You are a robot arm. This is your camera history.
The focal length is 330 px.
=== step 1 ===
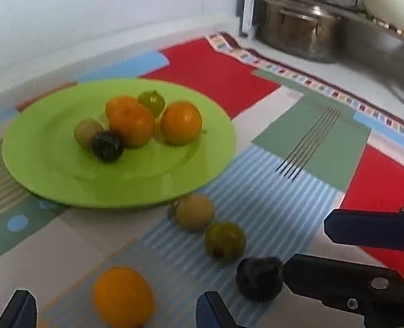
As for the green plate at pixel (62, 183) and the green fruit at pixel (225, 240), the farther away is the green plate.
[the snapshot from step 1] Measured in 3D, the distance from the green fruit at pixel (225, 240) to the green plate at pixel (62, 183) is 13.1 centimetres.
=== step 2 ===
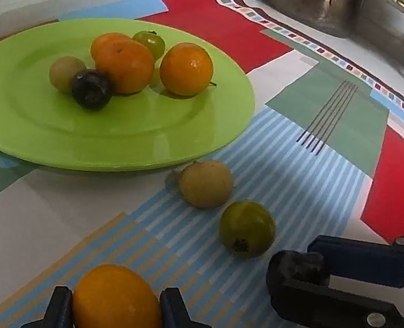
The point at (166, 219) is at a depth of 16.4 centimetres.
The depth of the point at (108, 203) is 16.2 centimetres.
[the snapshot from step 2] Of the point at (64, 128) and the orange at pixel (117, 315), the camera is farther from the point at (64, 128).
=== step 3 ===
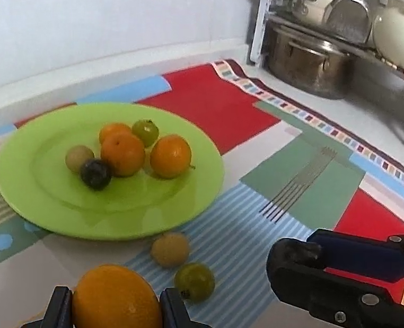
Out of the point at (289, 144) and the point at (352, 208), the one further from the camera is the point at (289, 144).
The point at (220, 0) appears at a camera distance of 55.9 centimetres.
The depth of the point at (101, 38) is 40.0 centimetres.
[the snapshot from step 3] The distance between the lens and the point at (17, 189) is 24.3 centimetres.
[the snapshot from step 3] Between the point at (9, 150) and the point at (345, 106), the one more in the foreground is the point at (9, 150).
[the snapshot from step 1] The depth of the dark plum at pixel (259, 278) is 18.1 centimetres.
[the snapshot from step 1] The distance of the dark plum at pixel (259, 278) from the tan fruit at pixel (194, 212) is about 6.5 centimetres.
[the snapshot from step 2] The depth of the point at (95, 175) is 17.4 centimetres.
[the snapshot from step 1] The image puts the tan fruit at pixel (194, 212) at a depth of 22.1 centimetres.
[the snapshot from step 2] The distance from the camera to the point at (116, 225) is 15.4 centimetres.
